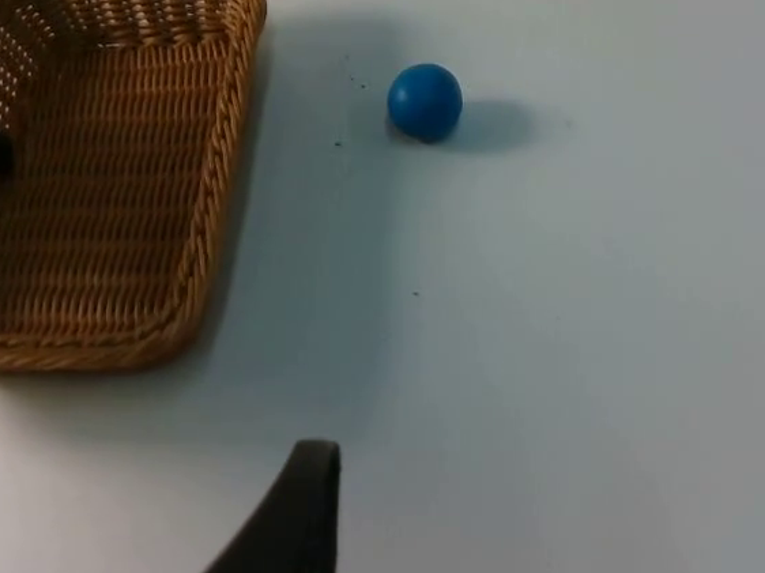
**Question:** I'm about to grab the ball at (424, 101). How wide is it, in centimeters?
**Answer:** It measures about 4.2 cm.

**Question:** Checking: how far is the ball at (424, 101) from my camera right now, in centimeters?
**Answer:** I'd say 46.8 cm.

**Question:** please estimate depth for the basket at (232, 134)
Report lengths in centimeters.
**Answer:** 46.7 cm from the camera.

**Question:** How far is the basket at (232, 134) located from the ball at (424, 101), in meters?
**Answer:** Around 0.109 m, point to point.

